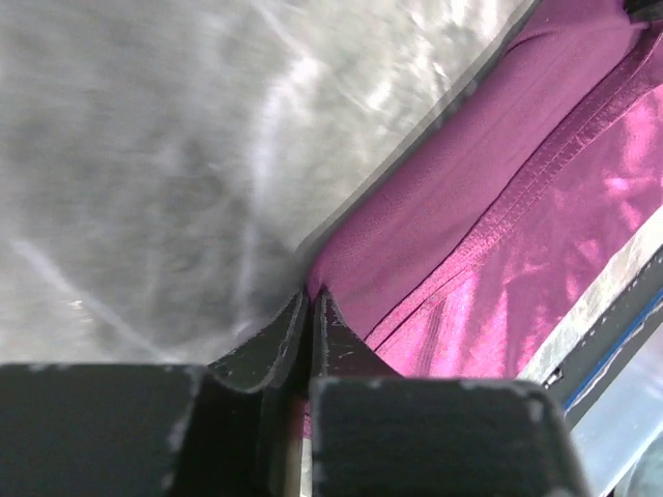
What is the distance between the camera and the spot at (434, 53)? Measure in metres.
0.136 metres

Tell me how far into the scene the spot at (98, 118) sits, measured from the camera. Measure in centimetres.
9.7 centimetres

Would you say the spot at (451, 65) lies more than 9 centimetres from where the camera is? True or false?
True

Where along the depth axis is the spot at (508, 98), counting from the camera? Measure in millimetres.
157 millimetres

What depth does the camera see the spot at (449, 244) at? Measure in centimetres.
17.9 centimetres

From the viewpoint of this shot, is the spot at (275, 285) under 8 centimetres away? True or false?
False

